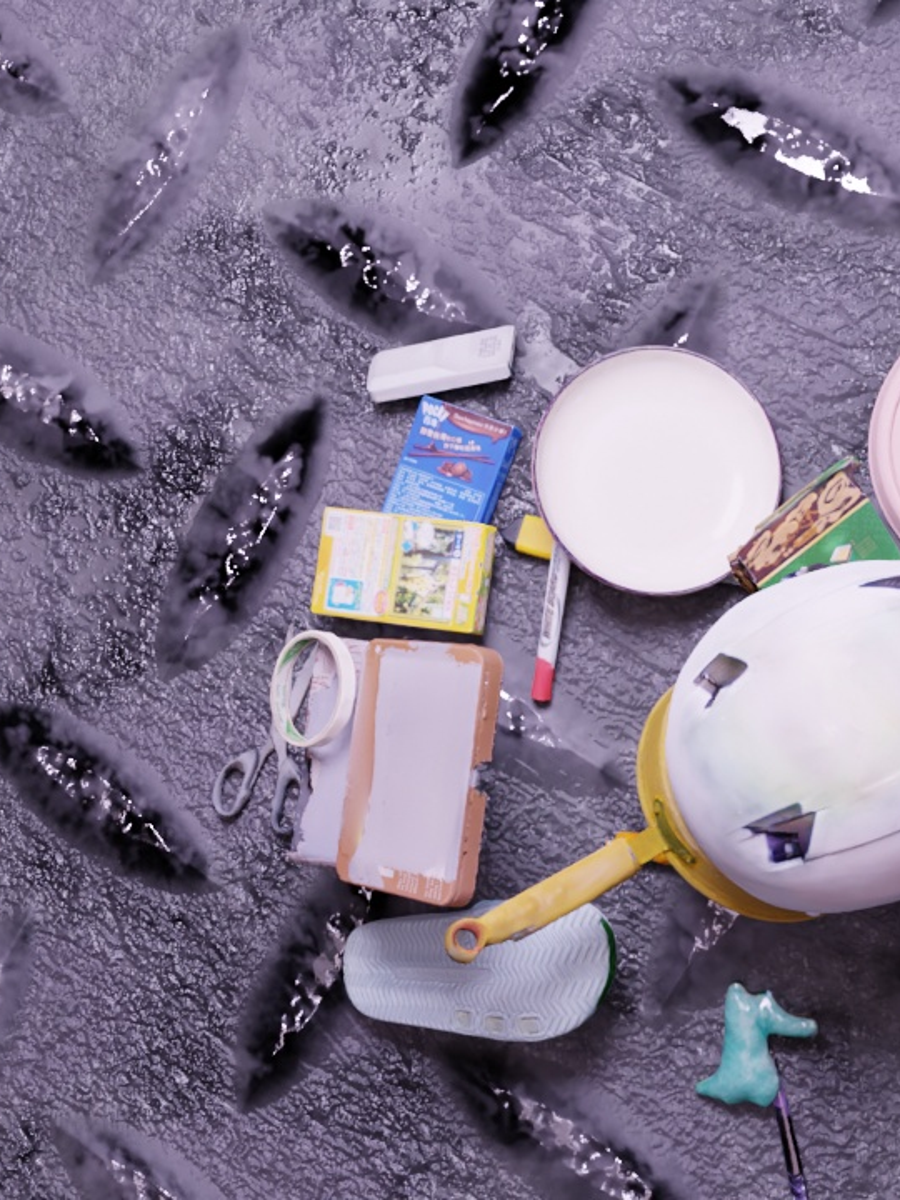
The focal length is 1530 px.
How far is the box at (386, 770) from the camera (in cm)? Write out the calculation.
Edge pixels: (393, 639), (393, 896)
Actual span parallel to the image plane ≈ 19.0 cm
Span in pixels = 896 - 639 = 257 px
Depth = focal length × actual span / span in pixels = 1530 × 19.0 / 257 = 113.1 cm
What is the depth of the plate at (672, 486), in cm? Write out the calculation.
Edge pixels: (656, 346), (656, 596)
Actual span parallel to the image plane ≈ 19.1 cm
Span in pixels = 596 - 346 = 250 px
Depth = focal length × actual span / span in pixels = 1530 × 19.1 / 250 = 116.9 cm
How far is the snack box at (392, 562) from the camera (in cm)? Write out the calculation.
Edge pixels: (316, 560), (490, 581)
Actual span parallel to the image plane ≈ 13.9 cm
Span in pixels = √((490 - 316)² + (581 - 560)²) = 175 px
Depth = focal length × actual span / span in pixels = 1530 × 13.9 / 175 = 121.5 cm
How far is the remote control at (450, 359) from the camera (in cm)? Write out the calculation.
Edge pixels: (366, 380), (514, 352)
Actual span parallel to the image plane ≈ 12.3 cm
Span in pixels = √((514 - 366)² + (380 - 352)²) = 151 px
Depth = focal length × actual span / span in pixels = 1530 × 12.3 / 151 = 124.6 cm
